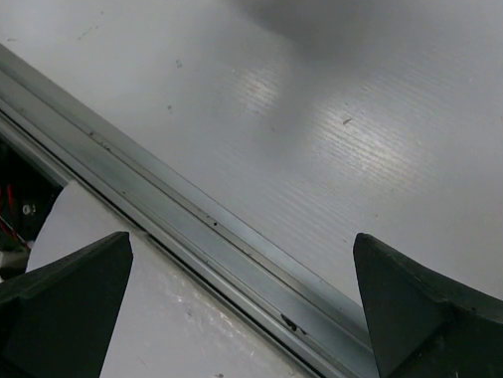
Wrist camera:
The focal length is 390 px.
gap between jaw tips and the metal rail at 314,322?
=> 17.6 cm.
